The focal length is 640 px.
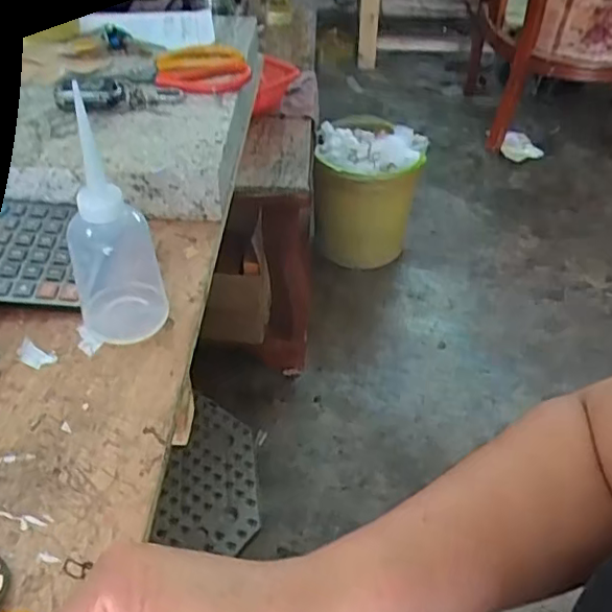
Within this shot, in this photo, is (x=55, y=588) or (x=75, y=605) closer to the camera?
(x=75, y=605)

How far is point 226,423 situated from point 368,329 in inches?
19.48

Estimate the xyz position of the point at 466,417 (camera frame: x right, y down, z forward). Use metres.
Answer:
(0.332, 0.230, 1.327)

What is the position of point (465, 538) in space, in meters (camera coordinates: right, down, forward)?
(0.072, 0.105, 0.290)

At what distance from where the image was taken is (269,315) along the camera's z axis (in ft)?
4.328

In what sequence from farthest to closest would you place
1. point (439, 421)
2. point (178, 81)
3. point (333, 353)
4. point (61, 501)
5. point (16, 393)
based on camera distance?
point (333, 353) → point (439, 421) → point (178, 81) → point (16, 393) → point (61, 501)

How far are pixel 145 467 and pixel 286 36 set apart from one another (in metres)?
1.547

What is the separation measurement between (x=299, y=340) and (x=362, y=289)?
0.326 metres

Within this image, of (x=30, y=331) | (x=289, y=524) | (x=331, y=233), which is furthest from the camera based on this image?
(x=331, y=233)

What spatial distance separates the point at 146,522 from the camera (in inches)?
15.13

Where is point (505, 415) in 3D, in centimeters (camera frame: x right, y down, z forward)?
(41.6, 22.7, 133.2)

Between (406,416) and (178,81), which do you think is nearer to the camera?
(178,81)

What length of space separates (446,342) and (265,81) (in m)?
0.696

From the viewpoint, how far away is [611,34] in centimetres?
186.7

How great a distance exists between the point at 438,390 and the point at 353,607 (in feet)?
3.787

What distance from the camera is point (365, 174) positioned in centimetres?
153.5

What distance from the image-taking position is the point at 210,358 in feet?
4.306

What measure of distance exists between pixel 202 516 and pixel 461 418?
21.87 inches

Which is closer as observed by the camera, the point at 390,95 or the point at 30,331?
the point at 30,331

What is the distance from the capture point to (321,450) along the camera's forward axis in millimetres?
1251

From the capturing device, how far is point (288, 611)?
228mm

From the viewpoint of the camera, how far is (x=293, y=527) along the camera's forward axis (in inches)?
44.97

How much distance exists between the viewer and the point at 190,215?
0.608 m
